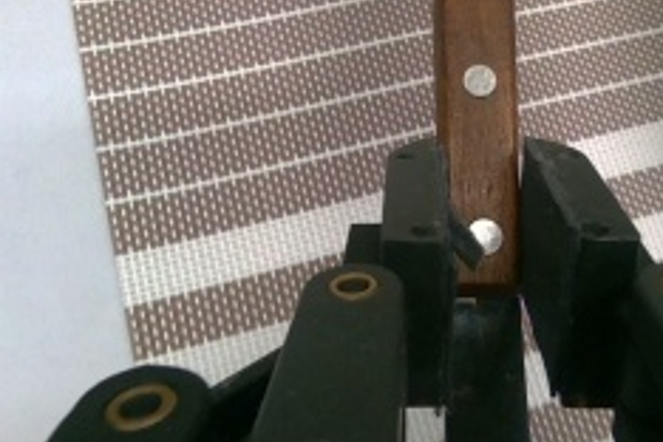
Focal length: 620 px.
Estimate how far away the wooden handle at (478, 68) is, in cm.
9.7
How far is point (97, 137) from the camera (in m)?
0.139
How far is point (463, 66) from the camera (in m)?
0.099
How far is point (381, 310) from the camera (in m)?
0.068
